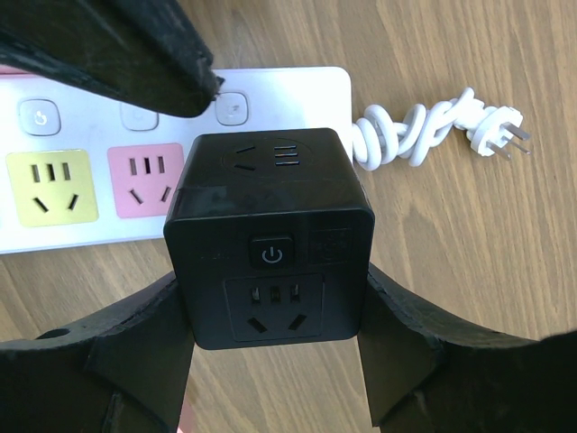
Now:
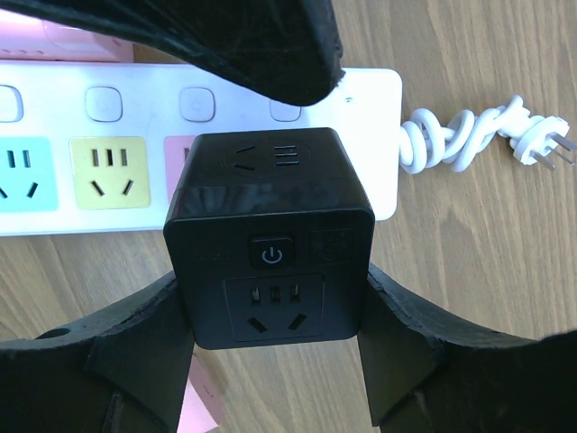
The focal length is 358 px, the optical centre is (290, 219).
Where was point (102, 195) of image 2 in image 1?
[46, 211]
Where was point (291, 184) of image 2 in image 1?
moved
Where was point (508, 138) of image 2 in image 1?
[465, 130]
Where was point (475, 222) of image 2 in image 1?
[438, 215]
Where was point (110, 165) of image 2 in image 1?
[52, 180]
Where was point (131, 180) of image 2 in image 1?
[76, 195]
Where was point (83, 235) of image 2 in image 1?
[35, 252]
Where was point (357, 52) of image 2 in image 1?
[307, 51]
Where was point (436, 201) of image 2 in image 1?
[397, 197]
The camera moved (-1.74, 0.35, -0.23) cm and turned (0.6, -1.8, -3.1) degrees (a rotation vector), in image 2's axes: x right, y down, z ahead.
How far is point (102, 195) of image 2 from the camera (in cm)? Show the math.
Same point in image 1: (46, 211)
Lens distortion: small
Corrected for the turn = (46, 211) rotated by (-0.6, 1.8, 3.1) degrees = (63, 202)
Disparity in x = 63 − 102 = -39 px
Pixels from centre = 63 − 290 = -227 px
Depth = (focal length × move right − pixels from centre × move ahead) ÷ disparity = (358 × (-1.74) − (-227) × (-0.23)) ÷ (-39) = (-622.92 − 52.21) ÷ (-39) = -675.13 ÷ (-39) = 17.3 cm
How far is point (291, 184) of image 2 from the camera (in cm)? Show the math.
Same point in image 1: it moved, so can't triangulate
Depth ≈ 10.7 cm
